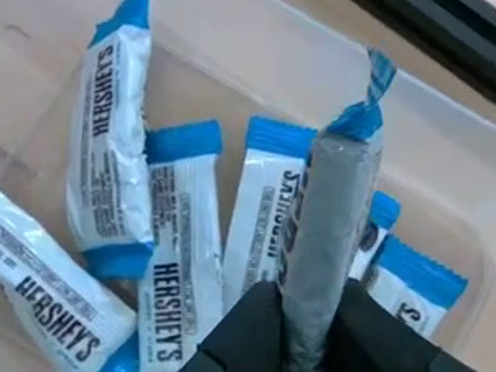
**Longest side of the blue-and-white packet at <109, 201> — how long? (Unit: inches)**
3.5

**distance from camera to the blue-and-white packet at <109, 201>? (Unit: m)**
0.167

